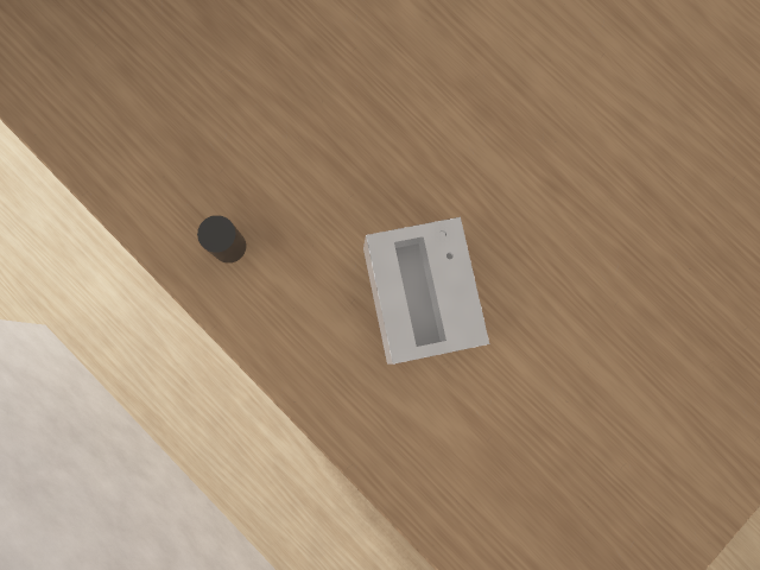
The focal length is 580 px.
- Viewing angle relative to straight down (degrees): 8
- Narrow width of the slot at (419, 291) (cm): 2.4
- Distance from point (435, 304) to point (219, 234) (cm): 18.0
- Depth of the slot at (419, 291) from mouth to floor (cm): 2.8
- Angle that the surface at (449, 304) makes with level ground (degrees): 0
